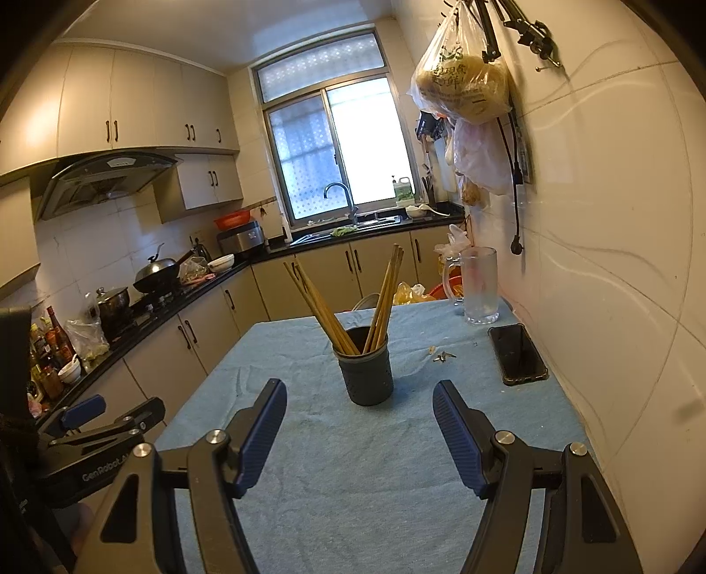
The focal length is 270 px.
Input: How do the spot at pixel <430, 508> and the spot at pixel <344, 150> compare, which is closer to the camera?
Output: The spot at pixel <430, 508> is closer.
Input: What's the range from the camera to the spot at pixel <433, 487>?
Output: Roughly 0.250 m from the viewpoint.
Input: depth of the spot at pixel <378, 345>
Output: About 0.381 m.
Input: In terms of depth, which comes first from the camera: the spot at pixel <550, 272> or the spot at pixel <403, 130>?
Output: The closer one is the spot at pixel <550, 272>.
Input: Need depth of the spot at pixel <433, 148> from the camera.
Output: The spot at pixel <433, 148> sits about 1.558 m away.
